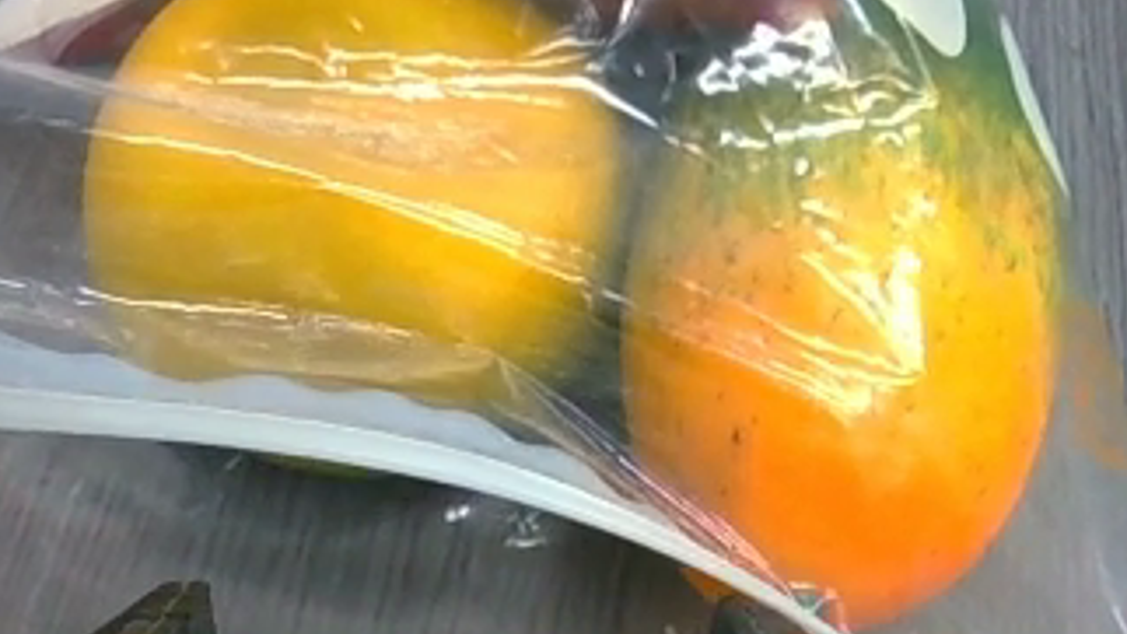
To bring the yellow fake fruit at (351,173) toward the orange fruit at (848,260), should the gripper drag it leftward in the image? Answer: no
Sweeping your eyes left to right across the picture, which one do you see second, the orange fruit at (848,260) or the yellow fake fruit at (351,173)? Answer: the orange fruit
